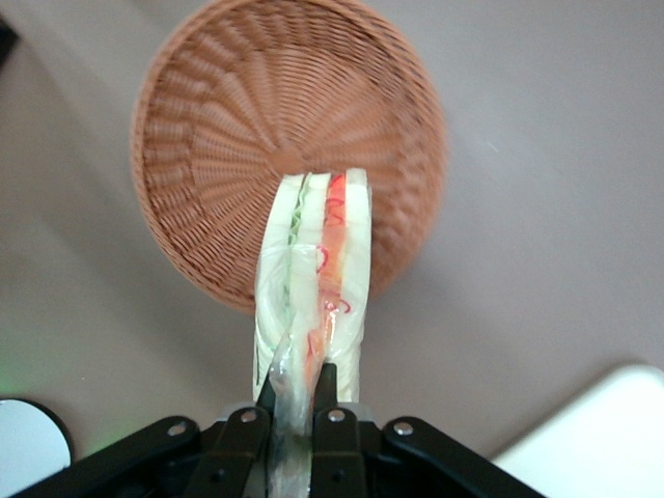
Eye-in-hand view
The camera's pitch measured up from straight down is 15°.
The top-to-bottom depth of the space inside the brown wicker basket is 4.8 centimetres.
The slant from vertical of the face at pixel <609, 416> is 89°.
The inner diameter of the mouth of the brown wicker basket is 27.9 centimetres.
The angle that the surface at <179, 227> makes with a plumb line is 37°.
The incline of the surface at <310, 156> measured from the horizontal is 7°.
